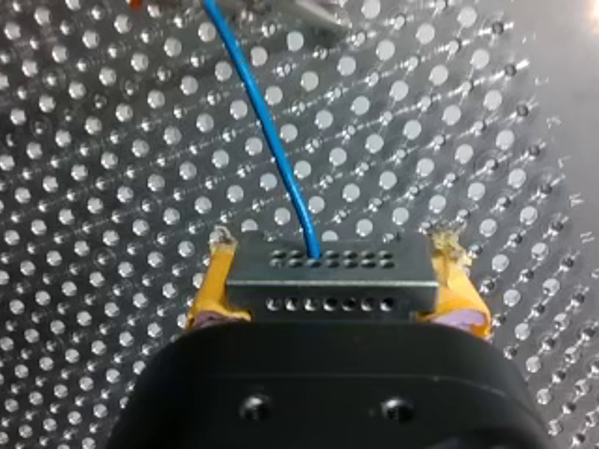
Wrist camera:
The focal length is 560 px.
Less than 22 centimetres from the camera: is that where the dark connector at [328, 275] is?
Yes
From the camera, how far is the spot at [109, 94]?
Approx. 30.6 centimetres
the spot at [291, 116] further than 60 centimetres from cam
No
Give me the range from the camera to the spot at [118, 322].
Approx. 34.2 centimetres
